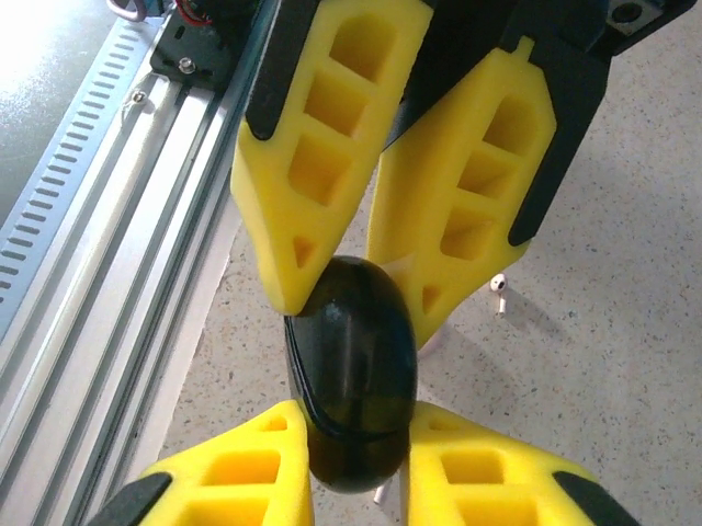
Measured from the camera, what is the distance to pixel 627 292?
1.184 ft

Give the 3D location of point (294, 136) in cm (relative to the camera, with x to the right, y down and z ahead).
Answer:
(-1.0, -2.3, 7.6)

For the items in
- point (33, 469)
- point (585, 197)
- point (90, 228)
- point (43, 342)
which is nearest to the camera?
point (33, 469)

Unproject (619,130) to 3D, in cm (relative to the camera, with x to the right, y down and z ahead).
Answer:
(25.9, -13.3, 41.4)

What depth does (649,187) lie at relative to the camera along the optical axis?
39.7cm

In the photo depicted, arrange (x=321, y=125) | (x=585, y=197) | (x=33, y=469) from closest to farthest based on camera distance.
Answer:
1. (x=321, y=125)
2. (x=33, y=469)
3. (x=585, y=197)

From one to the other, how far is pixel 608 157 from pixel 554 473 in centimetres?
42.4

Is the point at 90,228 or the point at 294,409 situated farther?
the point at 90,228

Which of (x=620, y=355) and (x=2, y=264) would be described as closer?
(x=2, y=264)

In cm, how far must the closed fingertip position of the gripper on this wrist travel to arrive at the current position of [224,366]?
23.9

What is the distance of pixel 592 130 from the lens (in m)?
0.411

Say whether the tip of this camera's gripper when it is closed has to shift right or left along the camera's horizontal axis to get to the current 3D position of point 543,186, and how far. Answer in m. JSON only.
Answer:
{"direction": "right", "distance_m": 0.038}

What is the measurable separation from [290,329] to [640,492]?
1.149ft

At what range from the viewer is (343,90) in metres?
0.077

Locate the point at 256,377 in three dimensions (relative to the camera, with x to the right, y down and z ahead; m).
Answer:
(-0.070, 0.080, 0.310)

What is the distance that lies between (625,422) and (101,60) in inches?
21.00

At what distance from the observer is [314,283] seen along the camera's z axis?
8.4cm

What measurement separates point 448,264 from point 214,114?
34.9 centimetres

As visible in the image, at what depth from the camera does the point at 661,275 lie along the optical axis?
369mm

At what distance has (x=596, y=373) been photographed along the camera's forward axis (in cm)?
33.7

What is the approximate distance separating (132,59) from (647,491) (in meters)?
0.549

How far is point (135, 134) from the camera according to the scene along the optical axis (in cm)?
36.0

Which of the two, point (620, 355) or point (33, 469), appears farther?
point (620, 355)

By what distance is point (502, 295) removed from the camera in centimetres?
34.6

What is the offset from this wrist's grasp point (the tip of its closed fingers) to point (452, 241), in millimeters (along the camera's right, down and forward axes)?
(20, -40, 1)

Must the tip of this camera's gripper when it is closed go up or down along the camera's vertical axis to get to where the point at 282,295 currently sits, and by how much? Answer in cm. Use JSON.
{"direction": "up", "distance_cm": 2.9}
